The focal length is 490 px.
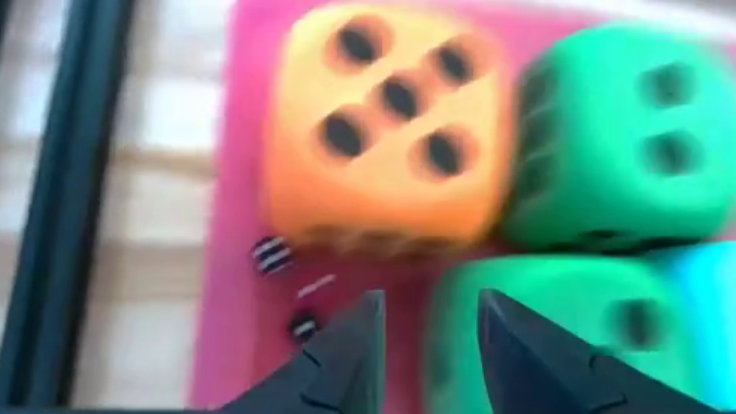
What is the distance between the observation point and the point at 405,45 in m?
0.161

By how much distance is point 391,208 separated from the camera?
15.2 centimetres

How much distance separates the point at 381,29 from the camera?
162 millimetres

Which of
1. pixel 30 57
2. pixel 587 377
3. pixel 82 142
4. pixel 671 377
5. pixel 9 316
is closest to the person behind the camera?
pixel 587 377

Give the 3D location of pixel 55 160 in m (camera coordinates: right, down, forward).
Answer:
(-0.128, -0.019, 0.204)

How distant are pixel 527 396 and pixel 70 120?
0.699ft

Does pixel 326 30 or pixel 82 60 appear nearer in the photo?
pixel 326 30

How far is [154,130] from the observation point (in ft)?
0.761

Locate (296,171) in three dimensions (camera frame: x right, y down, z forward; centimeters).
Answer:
(-2.2, -1.1, 15.3)

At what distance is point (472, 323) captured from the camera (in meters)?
0.155

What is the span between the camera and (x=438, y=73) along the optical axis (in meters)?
0.161

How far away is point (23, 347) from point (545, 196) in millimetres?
203

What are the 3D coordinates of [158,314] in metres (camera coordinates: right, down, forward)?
(-0.090, 0.047, 0.212)

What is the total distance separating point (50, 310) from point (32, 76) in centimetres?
11.1

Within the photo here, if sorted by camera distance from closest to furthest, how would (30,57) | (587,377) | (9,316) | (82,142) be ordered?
1. (587,377)
2. (9,316)
3. (82,142)
4. (30,57)

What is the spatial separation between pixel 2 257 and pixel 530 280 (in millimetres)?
213

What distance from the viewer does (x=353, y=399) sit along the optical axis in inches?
2.52

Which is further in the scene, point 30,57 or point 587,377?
point 30,57

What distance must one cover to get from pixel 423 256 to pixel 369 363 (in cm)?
13.5

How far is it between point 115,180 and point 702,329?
243mm

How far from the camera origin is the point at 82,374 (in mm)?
203

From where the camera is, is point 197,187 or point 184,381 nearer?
point 184,381

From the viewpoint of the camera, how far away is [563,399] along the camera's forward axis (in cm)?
6.3
